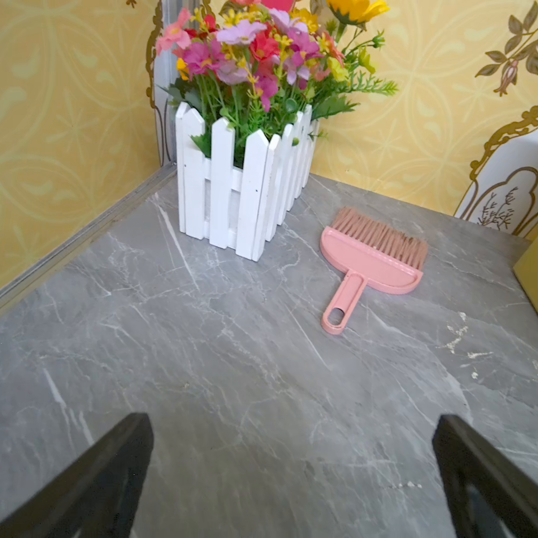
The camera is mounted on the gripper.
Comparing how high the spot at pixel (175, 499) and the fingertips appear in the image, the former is lower.
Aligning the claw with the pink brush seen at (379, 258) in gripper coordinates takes 0.105 m to the right and 0.066 m down.
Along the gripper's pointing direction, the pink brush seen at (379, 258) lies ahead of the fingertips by 0.246 m.
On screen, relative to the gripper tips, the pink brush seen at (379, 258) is higher.
